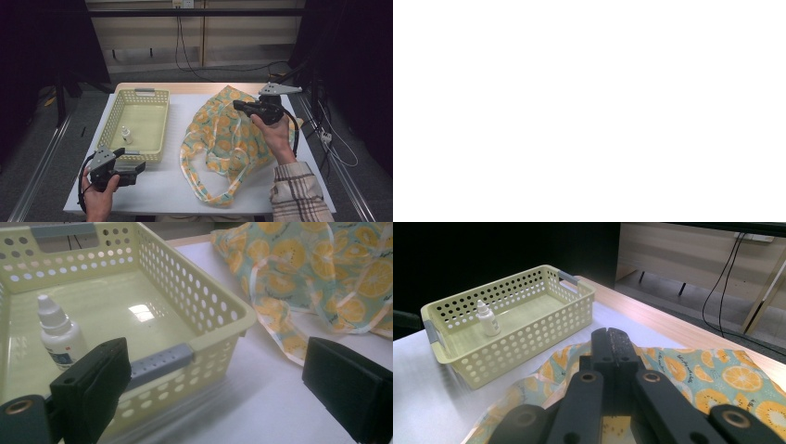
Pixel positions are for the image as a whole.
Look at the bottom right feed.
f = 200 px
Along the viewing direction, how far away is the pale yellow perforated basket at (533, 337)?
35.9 cm
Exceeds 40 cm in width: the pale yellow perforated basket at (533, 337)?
nope
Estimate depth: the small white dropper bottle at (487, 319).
41.3 cm
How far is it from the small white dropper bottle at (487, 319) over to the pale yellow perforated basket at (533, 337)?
12.8 cm
